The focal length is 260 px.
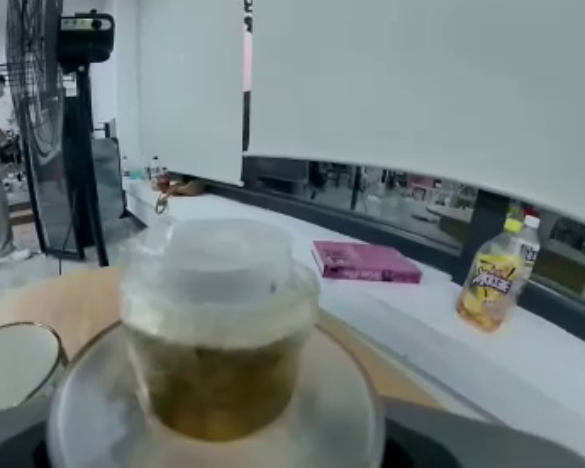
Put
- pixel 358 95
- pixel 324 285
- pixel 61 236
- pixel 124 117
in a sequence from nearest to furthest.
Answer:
pixel 324 285 < pixel 358 95 < pixel 61 236 < pixel 124 117

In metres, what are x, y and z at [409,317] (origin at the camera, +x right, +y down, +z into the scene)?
(0.218, 0.145, 0.459)

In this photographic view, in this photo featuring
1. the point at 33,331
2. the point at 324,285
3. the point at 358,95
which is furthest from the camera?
the point at 358,95

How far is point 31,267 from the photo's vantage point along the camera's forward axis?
1008mm

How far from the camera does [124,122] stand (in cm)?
190.8

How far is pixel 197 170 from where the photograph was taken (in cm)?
129.7

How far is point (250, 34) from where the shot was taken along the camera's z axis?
2.894ft

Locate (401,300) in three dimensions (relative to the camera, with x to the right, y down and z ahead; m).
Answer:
(0.218, 0.126, 0.506)

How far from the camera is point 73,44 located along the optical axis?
0.470m

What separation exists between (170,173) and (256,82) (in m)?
0.955

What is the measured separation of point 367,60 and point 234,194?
856 mm

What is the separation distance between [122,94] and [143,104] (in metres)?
0.291

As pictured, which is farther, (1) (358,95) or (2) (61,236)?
(2) (61,236)

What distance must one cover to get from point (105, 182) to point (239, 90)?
5.669ft

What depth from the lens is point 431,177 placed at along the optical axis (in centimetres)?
58.0

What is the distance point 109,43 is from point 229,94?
1.739ft

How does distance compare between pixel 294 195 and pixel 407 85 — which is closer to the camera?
pixel 407 85

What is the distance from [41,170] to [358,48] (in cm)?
162.4

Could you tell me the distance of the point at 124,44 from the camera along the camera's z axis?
1.714m

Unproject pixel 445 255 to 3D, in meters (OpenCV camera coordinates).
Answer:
(0.408, 0.048, 0.678)

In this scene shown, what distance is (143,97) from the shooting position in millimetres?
1787

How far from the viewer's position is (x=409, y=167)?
0.604m
